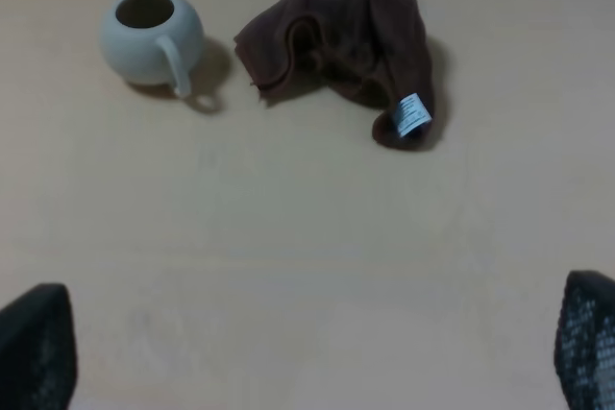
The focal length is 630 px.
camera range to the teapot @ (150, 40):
50.9 centimetres
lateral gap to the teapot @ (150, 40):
10.7 centimetres left
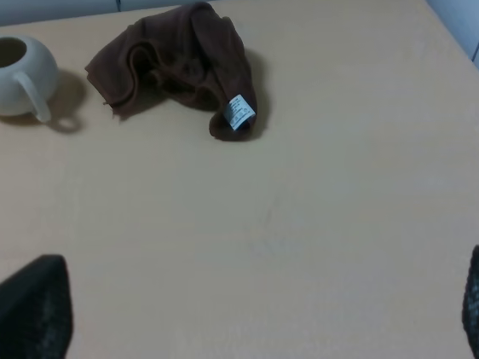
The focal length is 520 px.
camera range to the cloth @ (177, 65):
52.3 centimetres
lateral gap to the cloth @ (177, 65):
6.4 centimetres left
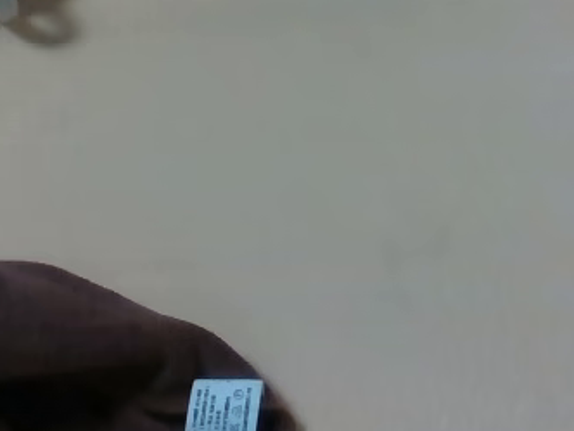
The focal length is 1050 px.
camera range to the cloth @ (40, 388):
37.1 centimetres
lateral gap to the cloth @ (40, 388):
9.1 centimetres left
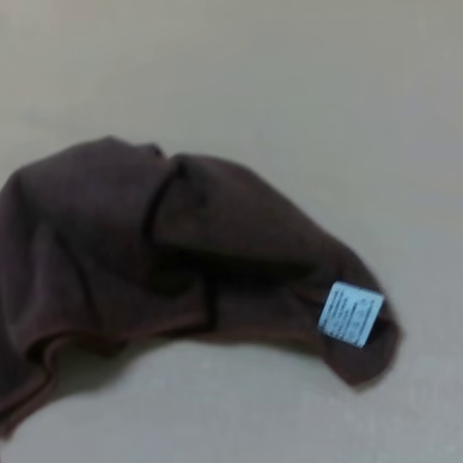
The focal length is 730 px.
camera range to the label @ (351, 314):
35.4 centimetres
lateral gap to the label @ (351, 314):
5.2 centimetres right
